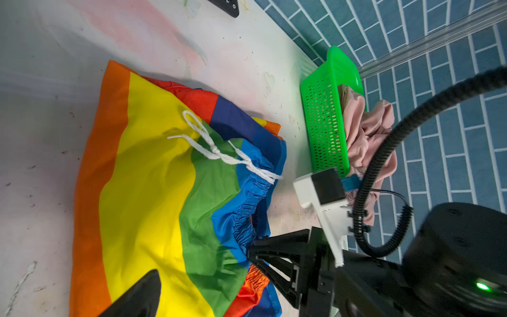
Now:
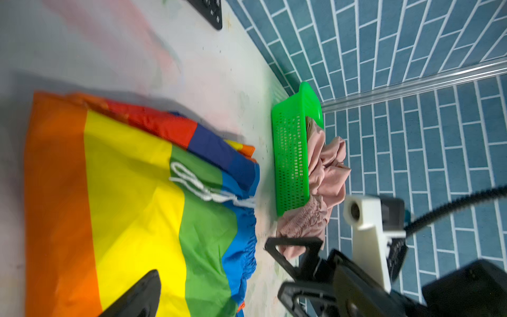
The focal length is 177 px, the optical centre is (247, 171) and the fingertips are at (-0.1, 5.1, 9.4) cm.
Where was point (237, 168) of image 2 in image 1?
[261, 140]
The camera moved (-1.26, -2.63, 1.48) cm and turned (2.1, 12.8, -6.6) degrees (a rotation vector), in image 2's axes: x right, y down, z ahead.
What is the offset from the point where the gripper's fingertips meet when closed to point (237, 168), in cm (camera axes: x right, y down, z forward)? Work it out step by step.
Same point in image 1: (261, 140)
Lens distortion: small, but non-square pixels can throw off triangulation
Depth ≈ 27.3 cm
Right of the camera = (x - centre x) × depth / focal length = (237 - 247) × 27.3 / 177 = -1.5 cm
Down from the camera = (y - centre y) × depth / focal length = (168 - 171) × 27.3 / 177 = -0.5 cm
From the fingertips = (right, down, depth) - fingertips = (-1.5, -0.5, 27.3) - (-0.1, 5.1, 9.4) = (-1.4, -5.6, 17.9) cm
Between the fingers? no
